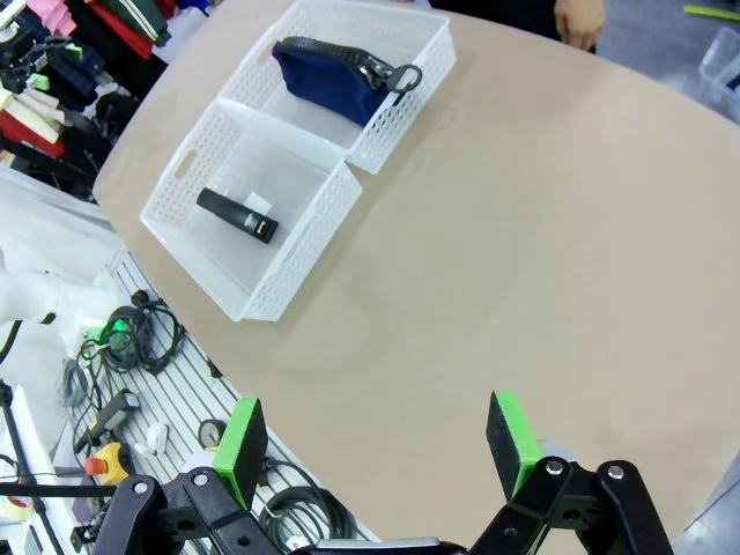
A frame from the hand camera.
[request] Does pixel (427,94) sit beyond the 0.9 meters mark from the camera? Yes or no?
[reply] no
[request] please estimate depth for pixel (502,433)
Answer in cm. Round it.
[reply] about 11 centimeters
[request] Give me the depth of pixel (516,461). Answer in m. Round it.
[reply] about 0.10 meters
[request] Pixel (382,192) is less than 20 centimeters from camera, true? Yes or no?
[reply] no
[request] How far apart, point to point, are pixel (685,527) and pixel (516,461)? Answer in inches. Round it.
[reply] about 14 inches
